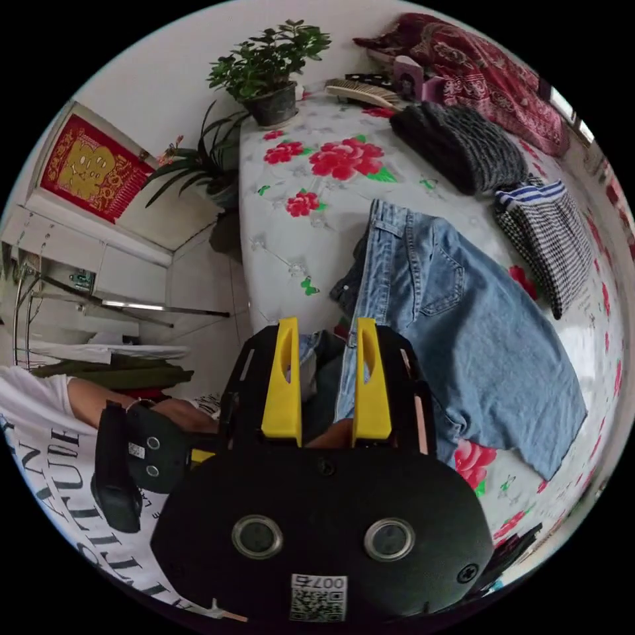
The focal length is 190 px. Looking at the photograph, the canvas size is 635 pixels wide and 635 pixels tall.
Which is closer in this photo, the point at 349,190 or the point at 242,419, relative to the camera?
the point at 242,419

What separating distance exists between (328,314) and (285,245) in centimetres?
17.1

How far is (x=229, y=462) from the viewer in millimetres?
45

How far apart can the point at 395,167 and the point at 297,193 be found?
0.25m

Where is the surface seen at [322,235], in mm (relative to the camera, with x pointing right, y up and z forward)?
(6, 178, 342)

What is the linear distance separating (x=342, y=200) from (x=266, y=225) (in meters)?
0.18

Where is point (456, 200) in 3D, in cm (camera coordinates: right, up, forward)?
(31.9, 28.9, 30.1)

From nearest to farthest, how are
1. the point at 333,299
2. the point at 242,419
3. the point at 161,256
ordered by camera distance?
1. the point at 242,419
2. the point at 333,299
3. the point at 161,256

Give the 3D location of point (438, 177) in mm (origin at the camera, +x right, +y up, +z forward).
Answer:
(295, 365, 314)

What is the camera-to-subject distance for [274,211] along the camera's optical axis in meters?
0.37

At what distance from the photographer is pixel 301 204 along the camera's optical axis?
0.36m

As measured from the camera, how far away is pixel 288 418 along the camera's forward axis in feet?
0.21

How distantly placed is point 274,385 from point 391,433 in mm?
51

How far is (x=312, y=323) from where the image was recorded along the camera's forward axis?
32.1 cm

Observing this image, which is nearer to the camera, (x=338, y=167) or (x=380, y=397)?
(x=380, y=397)

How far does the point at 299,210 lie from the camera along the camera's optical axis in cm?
36.2

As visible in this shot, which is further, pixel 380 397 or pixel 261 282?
pixel 261 282

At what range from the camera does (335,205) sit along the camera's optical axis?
349 millimetres

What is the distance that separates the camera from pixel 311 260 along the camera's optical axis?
33.7 cm

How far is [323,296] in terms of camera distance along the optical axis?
32.4 centimetres

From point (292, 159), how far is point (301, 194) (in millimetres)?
170

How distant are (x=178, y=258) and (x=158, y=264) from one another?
0.859ft

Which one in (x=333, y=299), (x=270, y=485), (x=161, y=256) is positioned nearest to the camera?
(x=270, y=485)
